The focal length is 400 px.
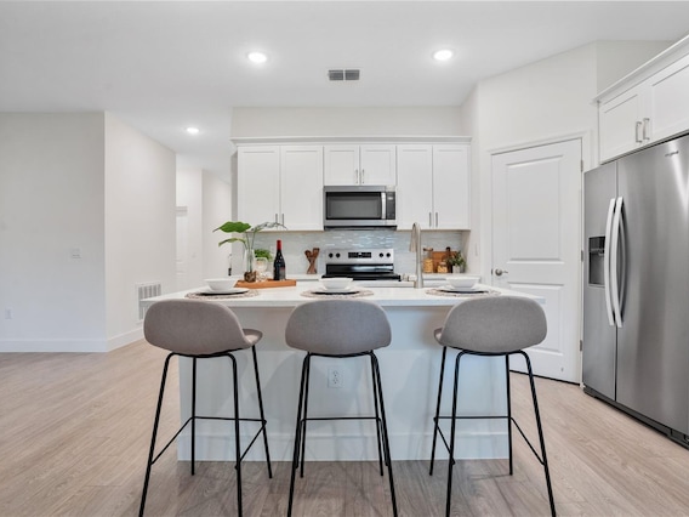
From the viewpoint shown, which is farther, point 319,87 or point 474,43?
point 319,87

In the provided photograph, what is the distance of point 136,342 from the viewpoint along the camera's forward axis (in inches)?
192

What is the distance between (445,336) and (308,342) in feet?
1.82

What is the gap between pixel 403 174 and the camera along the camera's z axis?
413 centimetres

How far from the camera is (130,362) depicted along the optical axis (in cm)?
401

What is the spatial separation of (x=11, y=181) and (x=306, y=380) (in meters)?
4.53

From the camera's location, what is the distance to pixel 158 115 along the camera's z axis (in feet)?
15.0

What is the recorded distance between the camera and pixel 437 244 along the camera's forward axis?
14.5 feet

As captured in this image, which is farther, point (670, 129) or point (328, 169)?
point (328, 169)

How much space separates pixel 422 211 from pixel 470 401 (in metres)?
2.44

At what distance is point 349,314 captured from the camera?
155 centimetres

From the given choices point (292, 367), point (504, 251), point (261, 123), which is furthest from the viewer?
point (261, 123)

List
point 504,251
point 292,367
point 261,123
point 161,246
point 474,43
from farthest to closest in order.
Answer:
point 161,246 → point 261,123 → point 504,251 → point 474,43 → point 292,367

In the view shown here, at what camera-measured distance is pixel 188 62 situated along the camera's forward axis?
3381 mm

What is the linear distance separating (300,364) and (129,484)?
3.12ft

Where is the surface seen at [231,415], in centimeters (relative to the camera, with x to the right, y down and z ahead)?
(-58, 80, 204)

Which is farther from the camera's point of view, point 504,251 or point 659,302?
point 504,251

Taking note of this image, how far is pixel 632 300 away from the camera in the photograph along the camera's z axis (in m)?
2.46

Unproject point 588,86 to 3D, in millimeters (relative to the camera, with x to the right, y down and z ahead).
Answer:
(1940, -1361, 3115)

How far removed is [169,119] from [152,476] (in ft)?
13.0

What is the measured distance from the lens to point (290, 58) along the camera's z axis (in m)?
3.33

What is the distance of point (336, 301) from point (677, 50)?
8.01 feet

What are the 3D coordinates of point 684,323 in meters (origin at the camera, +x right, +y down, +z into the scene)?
(1.84, 0.35, 2.11)
